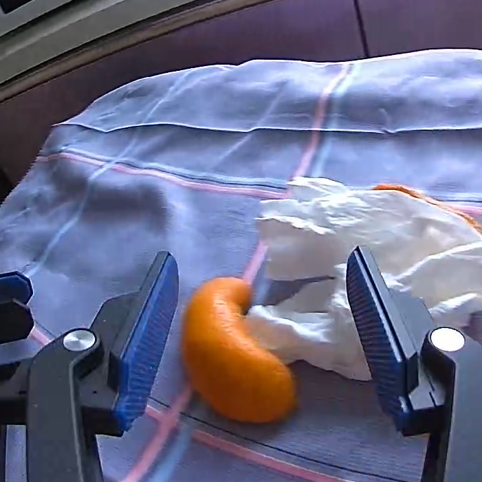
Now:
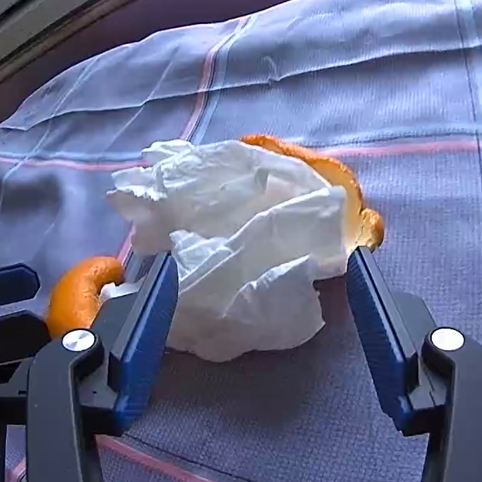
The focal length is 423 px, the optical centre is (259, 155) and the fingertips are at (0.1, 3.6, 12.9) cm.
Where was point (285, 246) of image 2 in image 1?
[444, 285]
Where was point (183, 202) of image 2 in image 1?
[349, 239]
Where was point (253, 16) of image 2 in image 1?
[356, 64]
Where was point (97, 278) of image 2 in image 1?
[236, 298]
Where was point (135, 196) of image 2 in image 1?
[293, 227]
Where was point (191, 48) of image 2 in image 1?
[301, 84]
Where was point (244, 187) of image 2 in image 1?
[404, 232]
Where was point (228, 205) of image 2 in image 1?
[390, 246]
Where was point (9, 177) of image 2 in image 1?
[97, 179]
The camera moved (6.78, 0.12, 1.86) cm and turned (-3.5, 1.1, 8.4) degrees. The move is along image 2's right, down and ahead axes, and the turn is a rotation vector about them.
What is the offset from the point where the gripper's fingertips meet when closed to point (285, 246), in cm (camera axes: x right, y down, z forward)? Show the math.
Same point in image 1: (444, 285)
Lens distortion: too large to triangulate
Depth ≈ 12.8 cm
Right of the camera = (x − centre x) × depth / focal length = (285 − 259) × 12.8 / 423 = 0.8 cm
Down from the camera = (y − centre y) × depth / focal length = (246 − 155) × 12.8 / 423 = 2.8 cm
From the fingertips = (right, down, depth) − fingertips = (0.8, 2.8, 12.8) − (0.1, 3.6, 12.9) = (0.7, -0.8, -0.1) cm
Between the fingers? yes
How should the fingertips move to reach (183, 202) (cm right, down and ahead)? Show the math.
Same point in image 1: (349, 239)
Lens distortion: small
Without the rotation = (349, 239) rotated by (3.5, -1.1, -8.4) degrees = (349, 199)
Disparity in x = 349 − 183 = 166 px
Pixels from centre = 349 − 259 = 90 px
Depth = (focal length × move right − pixels from centre × move ahead) / disparity = (423 × 6.78 − 90 × 1.86) / 166 = (2867.94 − 167.4) / 166 = 2700.54 / 166 = 16.3 cm
Right of the camera = (x − centre x) × depth / focal length = (183 − 259) × 16.3 / 423 = -2.9 cm
Down from the camera = (y − centre y) × depth / focal length = (202 − 155) × 16.3 / 423 = 1.8 cm
From the fingertips = (right, down, depth) − fingertips = (-2.9, 1.8, 16.3) − (0.1, 3.6, 12.9) = (-3.0, -1.8, 3.4) cm
Between the fingers? no
